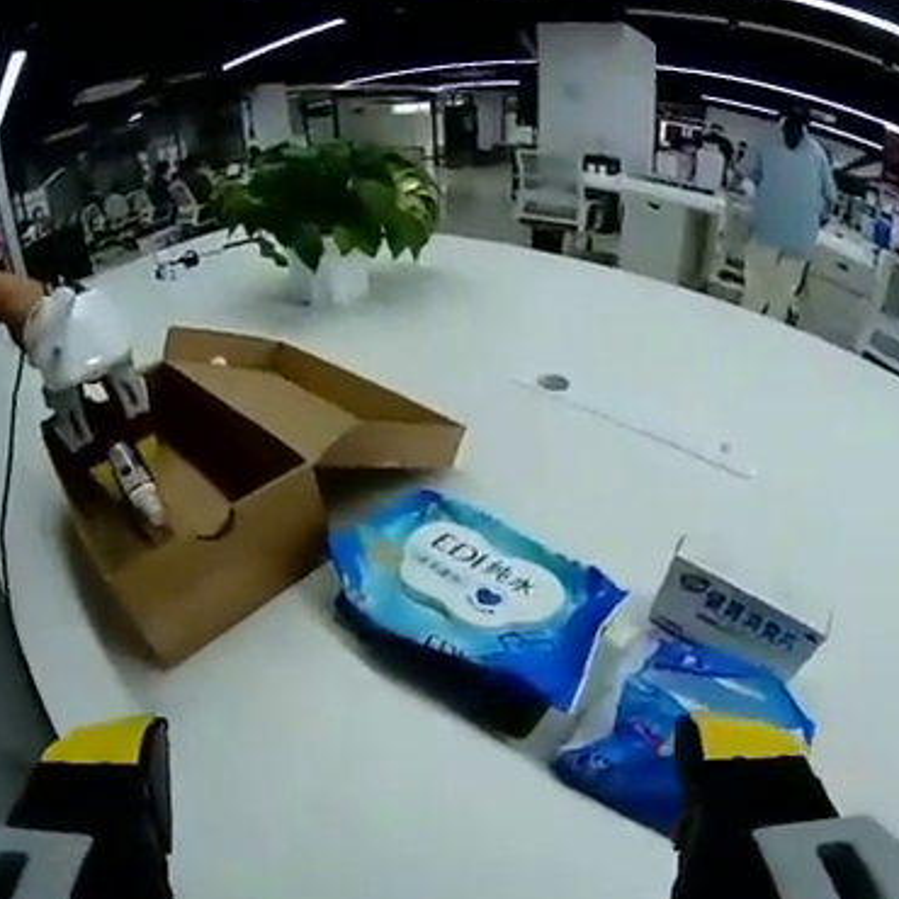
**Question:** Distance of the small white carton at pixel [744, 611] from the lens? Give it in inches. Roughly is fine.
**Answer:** About 11in

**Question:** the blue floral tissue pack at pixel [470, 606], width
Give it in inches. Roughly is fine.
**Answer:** About 5in

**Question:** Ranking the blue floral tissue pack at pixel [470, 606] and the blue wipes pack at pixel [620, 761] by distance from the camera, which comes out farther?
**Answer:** The blue floral tissue pack

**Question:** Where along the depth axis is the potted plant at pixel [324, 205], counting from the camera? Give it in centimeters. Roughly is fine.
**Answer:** About 68cm

